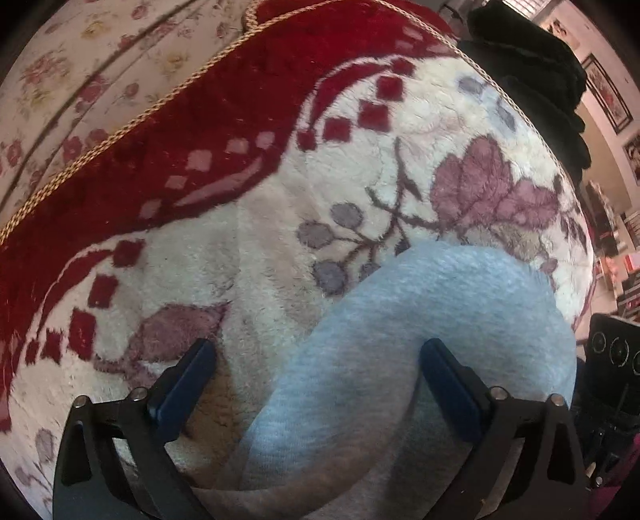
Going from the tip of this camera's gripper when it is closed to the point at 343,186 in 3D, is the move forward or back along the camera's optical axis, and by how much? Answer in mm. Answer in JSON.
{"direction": "forward", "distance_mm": 49}

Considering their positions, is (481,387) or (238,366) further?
(238,366)

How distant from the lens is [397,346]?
0.10 meters

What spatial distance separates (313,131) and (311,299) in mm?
134

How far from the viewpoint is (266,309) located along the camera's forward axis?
12.1cm

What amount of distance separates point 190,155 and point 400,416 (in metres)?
0.22

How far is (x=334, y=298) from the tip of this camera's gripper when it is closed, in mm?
21

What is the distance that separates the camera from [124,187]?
13.4cm

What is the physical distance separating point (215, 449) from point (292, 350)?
2.48 inches

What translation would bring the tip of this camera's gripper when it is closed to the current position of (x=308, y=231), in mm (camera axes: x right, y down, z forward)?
(-6, -59, 25)

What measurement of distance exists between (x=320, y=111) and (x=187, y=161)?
0.369 ft

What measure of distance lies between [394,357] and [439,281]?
0.04 metres

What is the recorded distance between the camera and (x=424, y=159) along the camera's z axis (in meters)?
0.16

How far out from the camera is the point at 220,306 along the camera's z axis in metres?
0.12

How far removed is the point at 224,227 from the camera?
13.8 cm

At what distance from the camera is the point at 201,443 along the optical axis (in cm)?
8.2

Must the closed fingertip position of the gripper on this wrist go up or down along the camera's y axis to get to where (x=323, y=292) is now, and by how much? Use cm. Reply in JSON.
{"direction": "up", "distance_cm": 2.2}

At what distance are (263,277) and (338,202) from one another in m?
0.08

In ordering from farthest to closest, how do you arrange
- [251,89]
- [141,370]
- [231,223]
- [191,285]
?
[251,89] → [231,223] → [191,285] → [141,370]

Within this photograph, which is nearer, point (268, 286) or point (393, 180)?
point (268, 286)

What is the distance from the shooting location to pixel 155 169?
0.15m

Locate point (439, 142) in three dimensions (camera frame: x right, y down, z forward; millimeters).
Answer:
(95, -99, 157)

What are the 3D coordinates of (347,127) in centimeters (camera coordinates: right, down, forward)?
(2.3, -11.1, 16.9)

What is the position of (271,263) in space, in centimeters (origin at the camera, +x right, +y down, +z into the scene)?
(-2.6, -0.3, 13.5)

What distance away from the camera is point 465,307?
10.3 centimetres

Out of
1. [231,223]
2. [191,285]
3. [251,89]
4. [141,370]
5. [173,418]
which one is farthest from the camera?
[251,89]
